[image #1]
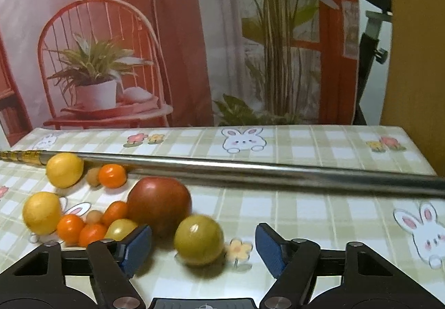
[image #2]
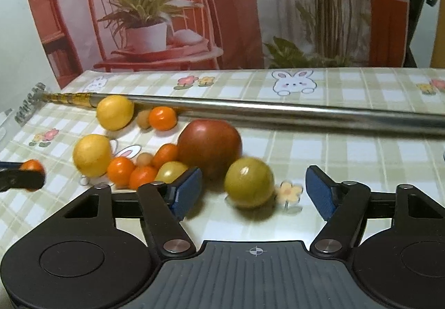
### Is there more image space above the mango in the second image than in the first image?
no

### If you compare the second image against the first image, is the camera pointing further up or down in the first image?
up

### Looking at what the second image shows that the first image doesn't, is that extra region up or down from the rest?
down

